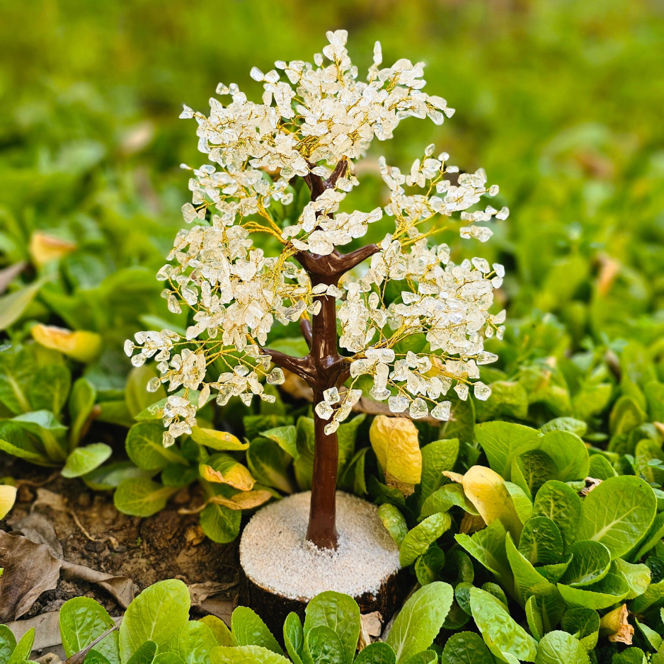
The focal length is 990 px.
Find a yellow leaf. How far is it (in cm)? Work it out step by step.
Location: (397, 451)
Edge pixels: (384, 415), (410, 493)
Size in pixels = sqrt((410 - 384)^2 + (493 - 415)^2) = 82 px
Real size ≈ 3.9 cm
Depth = focal length * real size / size in pixels = 990 * 3.9 / 82 = 47.1 cm
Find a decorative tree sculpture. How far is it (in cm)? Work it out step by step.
Location: (313, 257)
Edge pixels: (316, 544), (327, 34)
Size in pixels = sqrt((327 - 316)^2 + (544 - 34)^2) = 510 px
Real size ≈ 21.8 cm
Depth = focal length * real size / size in pixels = 990 * 21.8 / 510 = 42.3 cm
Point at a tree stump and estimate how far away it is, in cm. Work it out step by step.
Location: (314, 568)
Edge pixels: (241, 561), (406, 569)
Size in pixels = sqrt((406 - 241)^2 + (569 - 561)^2) = 165 px
Real size ≈ 7.7 cm
Depth = focal length * real size / size in pixels = 990 * 7.7 / 165 = 46.2 cm
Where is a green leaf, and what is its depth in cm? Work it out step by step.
Location: (618, 513)
Edge pixels: (577, 539), (647, 483)
Size in pixels = sqrt((647 - 577)^2 + (539 - 483)^2) = 90 px
Real size ≈ 4.1 cm
Depth = focal length * real size / size in pixels = 990 * 4.1 / 90 = 45.1 cm
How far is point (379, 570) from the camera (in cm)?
45.8
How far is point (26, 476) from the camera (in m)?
0.552
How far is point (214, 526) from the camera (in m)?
0.497
